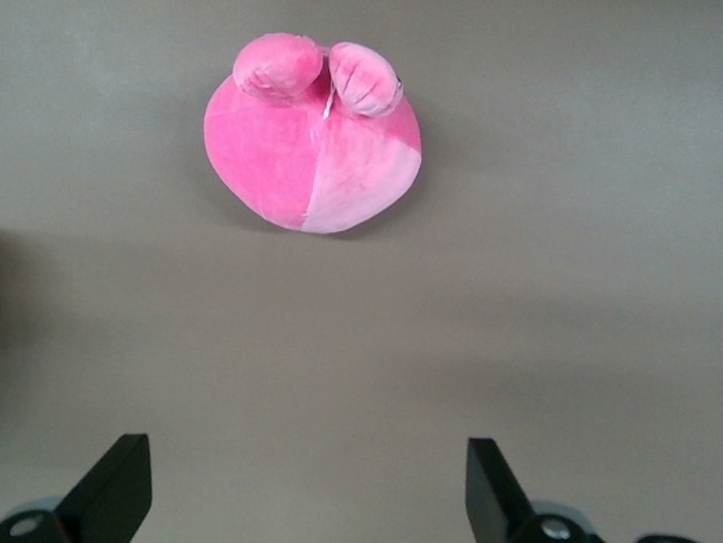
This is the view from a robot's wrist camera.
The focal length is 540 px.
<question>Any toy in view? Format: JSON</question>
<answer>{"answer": true}</answer>
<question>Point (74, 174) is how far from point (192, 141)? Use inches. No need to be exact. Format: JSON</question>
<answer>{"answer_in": 5}</answer>
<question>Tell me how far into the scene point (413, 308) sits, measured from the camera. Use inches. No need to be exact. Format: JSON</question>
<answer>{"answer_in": 22}</answer>
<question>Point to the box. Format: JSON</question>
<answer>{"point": null}</answer>
